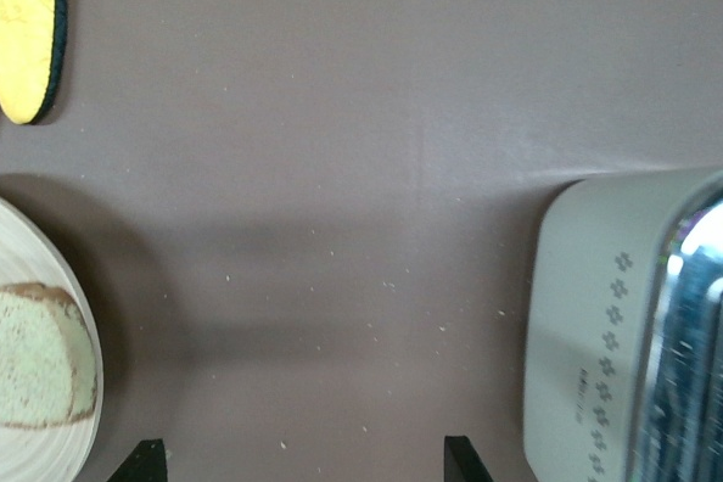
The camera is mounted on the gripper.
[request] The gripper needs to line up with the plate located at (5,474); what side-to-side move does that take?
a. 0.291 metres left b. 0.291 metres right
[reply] a. 0.291 metres left
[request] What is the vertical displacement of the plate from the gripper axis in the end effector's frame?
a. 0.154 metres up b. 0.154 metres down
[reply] b. 0.154 metres down
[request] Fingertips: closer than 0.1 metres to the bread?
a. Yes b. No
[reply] b. No
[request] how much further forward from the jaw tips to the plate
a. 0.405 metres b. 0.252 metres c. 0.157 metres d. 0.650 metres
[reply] b. 0.252 metres
